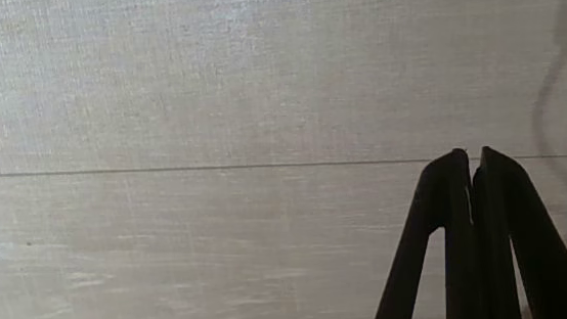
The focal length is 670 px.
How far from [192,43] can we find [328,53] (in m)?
0.087

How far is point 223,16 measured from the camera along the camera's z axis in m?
0.441

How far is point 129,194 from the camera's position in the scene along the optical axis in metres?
0.500

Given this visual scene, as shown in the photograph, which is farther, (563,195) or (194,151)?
(194,151)

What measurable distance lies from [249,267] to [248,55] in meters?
0.156

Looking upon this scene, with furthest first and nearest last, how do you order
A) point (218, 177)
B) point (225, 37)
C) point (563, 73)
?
1. point (218, 177)
2. point (225, 37)
3. point (563, 73)

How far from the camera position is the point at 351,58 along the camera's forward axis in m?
0.431

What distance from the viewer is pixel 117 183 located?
0.499 m

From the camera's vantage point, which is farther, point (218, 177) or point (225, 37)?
point (218, 177)

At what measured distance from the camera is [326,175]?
0.462 meters

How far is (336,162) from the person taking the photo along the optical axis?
1.502 feet

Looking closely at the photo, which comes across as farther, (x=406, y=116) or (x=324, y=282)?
(x=324, y=282)

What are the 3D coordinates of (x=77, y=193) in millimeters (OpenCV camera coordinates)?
(-141, 25, 508)

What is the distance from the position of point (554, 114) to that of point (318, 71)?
15.6 centimetres

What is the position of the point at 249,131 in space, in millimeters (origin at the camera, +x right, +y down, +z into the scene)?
(-20, -19, 463)

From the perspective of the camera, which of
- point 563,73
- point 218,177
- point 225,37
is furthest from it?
point 218,177

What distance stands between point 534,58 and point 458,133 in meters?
0.069

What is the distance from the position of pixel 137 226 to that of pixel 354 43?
208mm

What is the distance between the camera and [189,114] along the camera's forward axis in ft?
1.537

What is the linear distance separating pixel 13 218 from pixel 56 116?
9.2cm

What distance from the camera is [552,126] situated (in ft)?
1.371

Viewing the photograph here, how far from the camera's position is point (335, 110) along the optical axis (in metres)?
0.445

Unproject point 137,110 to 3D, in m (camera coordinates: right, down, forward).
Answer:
(-0.093, -0.032, 0.475)
